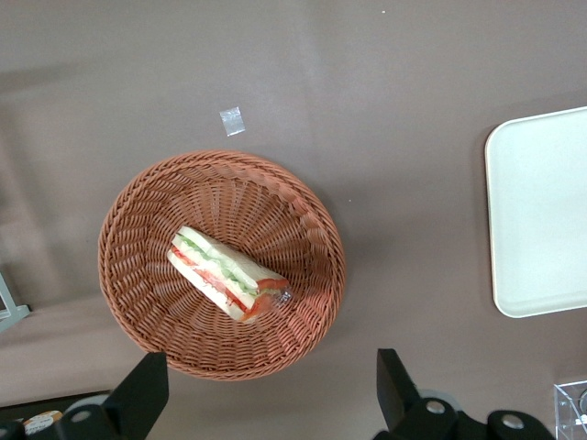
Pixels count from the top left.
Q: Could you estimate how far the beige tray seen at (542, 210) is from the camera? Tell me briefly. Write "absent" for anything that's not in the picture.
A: Around 17.9 inches.
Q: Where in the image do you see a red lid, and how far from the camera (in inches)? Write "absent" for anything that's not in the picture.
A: absent
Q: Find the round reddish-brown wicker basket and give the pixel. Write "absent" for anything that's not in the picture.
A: (138, 229)
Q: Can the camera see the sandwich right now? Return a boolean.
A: true
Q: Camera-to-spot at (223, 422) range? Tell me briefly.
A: 21.4 inches, roughly.
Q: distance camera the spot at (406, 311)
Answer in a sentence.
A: It's roughly 19.4 inches from the lens.
